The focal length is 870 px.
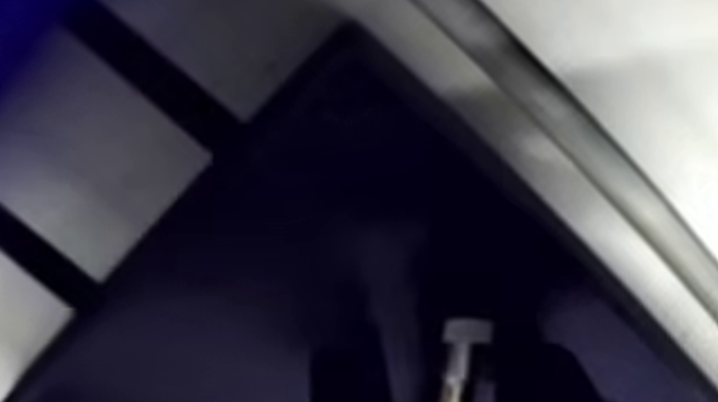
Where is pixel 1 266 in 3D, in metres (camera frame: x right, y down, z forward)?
(-0.081, 0.014, 0.183)

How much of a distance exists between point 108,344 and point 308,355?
0.04 m

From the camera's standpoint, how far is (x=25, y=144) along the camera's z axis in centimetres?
17.3

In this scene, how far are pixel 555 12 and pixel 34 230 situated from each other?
0.12 meters

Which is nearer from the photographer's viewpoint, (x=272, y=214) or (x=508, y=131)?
(x=272, y=214)

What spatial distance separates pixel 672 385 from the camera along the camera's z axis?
0.579 feet

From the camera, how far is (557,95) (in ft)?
0.58

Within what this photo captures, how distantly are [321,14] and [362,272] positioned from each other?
0.05m

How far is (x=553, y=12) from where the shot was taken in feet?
0.54

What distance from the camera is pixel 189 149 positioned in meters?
0.17

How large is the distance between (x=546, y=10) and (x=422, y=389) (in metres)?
0.08

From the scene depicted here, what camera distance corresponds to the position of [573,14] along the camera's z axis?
165 millimetres

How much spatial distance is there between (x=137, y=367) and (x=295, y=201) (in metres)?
0.05

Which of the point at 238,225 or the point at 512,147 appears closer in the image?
the point at 238,225

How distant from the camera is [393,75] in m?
0.14

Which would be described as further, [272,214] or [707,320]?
[707,320]

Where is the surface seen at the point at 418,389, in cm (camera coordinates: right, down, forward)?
(1.2, 3.9, 17.5)

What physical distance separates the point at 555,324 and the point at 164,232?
77 millimetres

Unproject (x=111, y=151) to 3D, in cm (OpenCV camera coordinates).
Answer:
(-5.1, -1.1, 17.4)

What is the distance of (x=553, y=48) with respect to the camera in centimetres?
16.8

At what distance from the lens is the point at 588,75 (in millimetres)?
170
